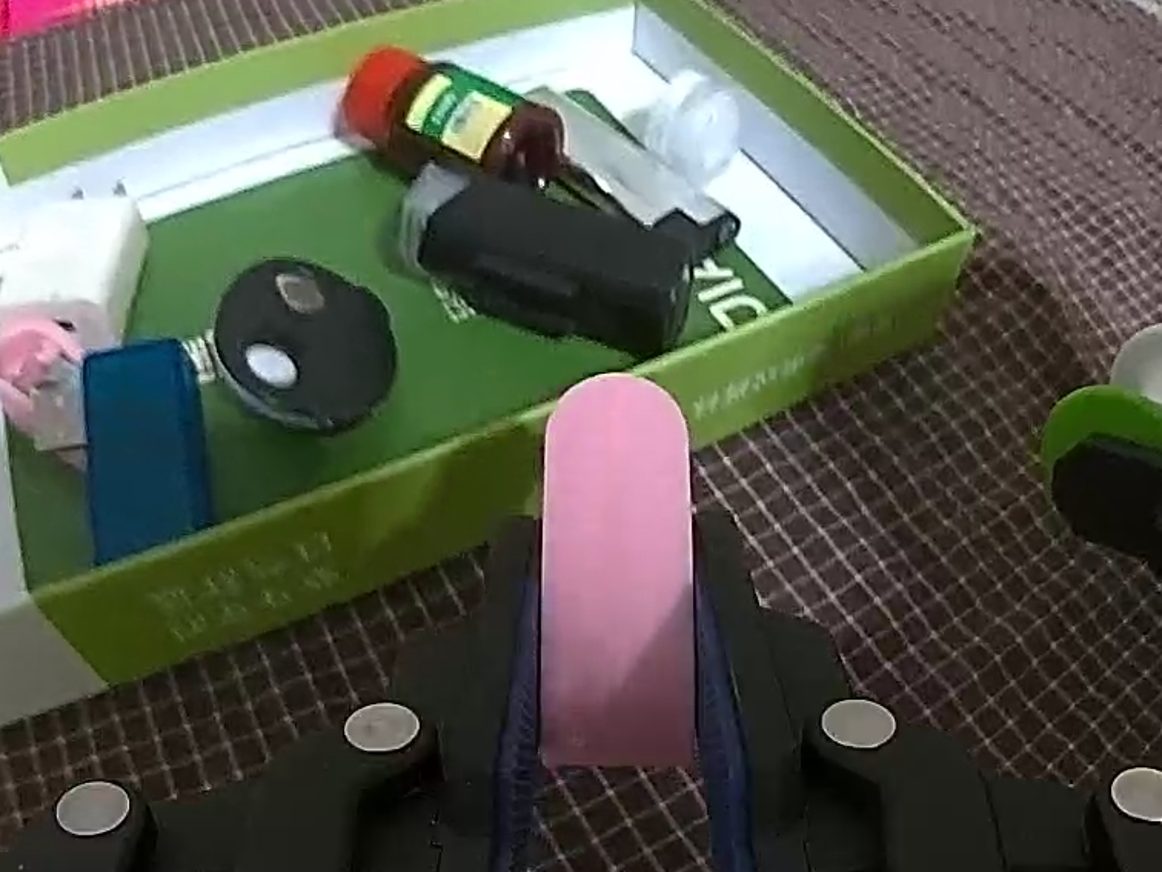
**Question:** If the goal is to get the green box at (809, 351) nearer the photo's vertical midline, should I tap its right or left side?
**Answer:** Right

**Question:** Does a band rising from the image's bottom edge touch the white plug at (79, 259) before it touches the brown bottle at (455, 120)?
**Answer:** Yes

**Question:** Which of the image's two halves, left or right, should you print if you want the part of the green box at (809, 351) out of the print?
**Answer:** Left

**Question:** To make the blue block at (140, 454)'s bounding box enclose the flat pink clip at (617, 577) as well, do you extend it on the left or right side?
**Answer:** Right

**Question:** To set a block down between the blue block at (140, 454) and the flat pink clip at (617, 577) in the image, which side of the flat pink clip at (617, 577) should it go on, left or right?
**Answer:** Left

